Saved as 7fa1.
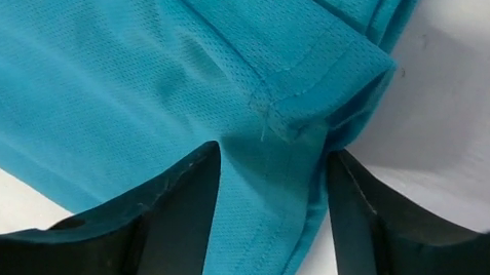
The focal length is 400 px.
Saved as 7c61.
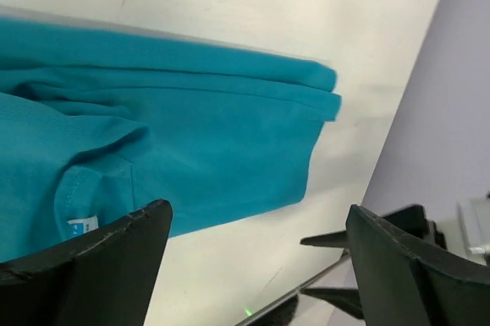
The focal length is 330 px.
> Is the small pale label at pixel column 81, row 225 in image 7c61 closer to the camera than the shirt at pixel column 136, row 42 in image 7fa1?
no
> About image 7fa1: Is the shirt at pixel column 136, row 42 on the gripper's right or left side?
left
